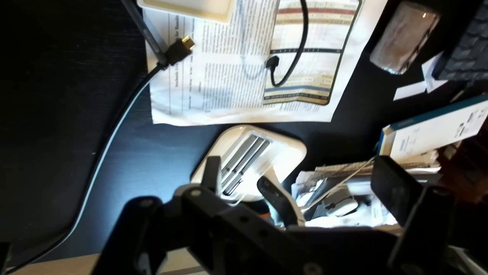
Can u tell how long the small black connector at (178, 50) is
3.5 cm
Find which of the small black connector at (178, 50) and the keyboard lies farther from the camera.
the keyboard
